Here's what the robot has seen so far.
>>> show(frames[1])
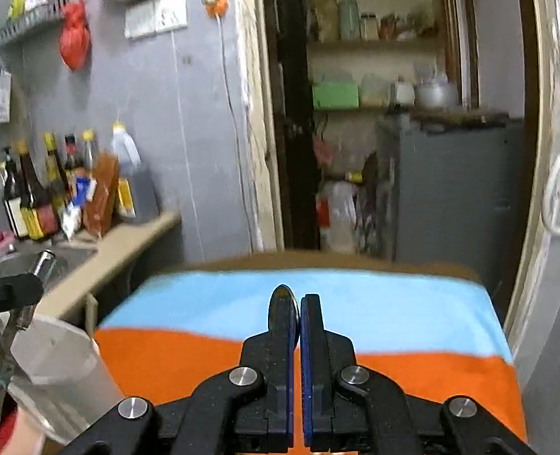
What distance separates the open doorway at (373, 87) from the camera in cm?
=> 184 cm
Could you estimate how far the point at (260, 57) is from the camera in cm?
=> 73 cm
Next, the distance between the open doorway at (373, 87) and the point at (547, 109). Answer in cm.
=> 133 cm
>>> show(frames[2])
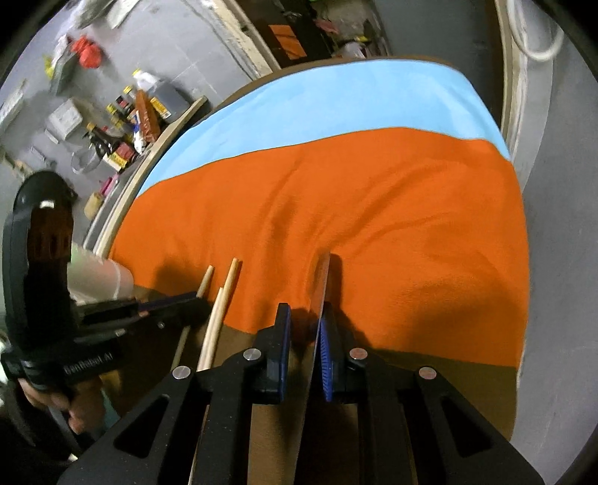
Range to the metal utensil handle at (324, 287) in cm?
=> 11 cm
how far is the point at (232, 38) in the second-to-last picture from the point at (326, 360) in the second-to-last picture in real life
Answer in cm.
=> 77 cm
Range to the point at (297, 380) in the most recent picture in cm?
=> 10 cm
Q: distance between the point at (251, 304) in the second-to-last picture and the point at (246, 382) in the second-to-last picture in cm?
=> 40 cm
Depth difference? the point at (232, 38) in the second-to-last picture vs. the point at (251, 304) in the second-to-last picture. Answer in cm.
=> 23 cm
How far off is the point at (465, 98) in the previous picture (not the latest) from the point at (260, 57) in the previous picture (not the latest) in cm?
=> 140 cm
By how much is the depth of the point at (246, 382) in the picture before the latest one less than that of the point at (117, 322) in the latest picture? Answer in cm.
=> 3 cm
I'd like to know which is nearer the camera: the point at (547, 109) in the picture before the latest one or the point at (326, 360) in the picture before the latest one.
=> the point at (326, 360) in the picture before the latest one
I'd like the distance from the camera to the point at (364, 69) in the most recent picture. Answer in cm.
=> 19 cm
